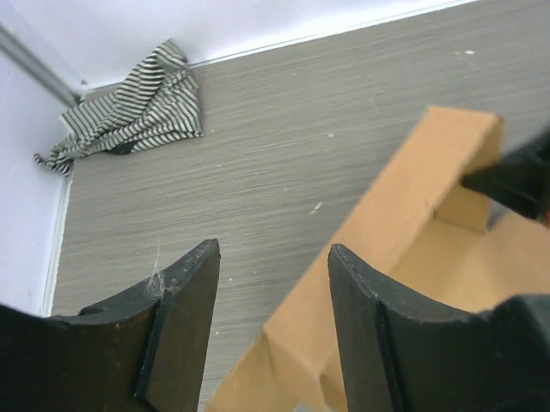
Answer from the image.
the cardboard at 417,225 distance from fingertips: 15 centimeters.
